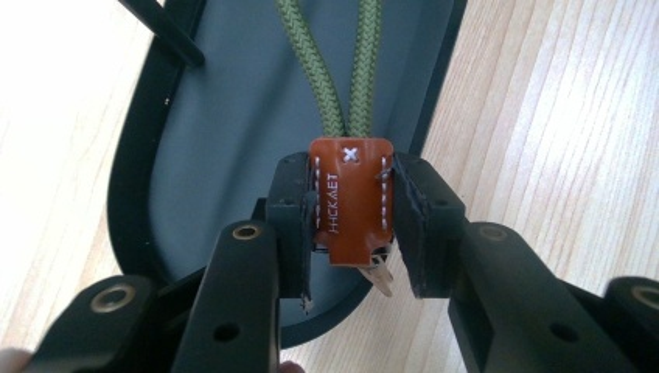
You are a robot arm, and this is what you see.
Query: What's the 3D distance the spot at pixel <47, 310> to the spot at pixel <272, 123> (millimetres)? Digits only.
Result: 178
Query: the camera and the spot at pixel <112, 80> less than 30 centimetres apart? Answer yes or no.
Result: yes
